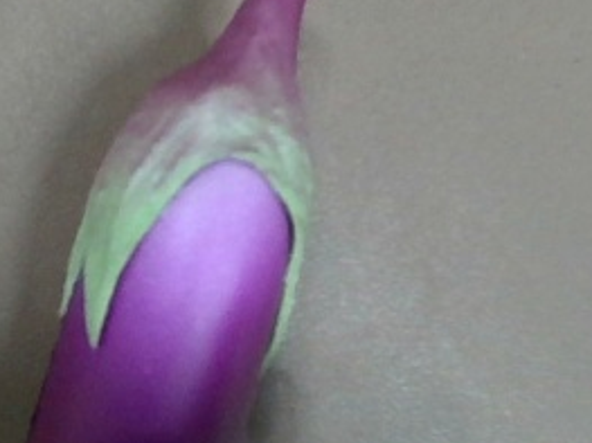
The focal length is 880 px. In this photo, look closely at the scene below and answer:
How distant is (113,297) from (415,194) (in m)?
0.072

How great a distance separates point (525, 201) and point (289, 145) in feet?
0.234

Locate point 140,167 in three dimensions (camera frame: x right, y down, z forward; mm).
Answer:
(-24, -8, 132)

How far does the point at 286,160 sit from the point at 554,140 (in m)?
0.077

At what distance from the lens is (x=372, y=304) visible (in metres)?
0.178

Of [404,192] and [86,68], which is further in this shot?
[404,192]

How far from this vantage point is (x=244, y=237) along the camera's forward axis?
0.133 meters

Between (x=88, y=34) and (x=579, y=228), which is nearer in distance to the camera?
(x=88, y=34)

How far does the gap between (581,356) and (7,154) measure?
0.130 meters

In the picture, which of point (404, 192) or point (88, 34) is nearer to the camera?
point (88, 34)

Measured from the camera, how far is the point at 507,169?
0.185 metres

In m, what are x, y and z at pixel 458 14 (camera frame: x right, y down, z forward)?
(0.032, -0.041, 0.177)

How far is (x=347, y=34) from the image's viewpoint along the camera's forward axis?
0.169 meters

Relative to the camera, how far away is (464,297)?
18.5 centimetres

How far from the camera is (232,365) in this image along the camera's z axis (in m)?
0.137

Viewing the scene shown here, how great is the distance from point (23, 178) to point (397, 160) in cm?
7.3

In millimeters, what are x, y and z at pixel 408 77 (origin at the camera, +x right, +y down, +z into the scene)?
(22, -28, 175)

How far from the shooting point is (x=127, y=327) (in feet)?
0.432

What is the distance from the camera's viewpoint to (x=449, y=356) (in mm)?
186

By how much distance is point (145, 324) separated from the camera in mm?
132
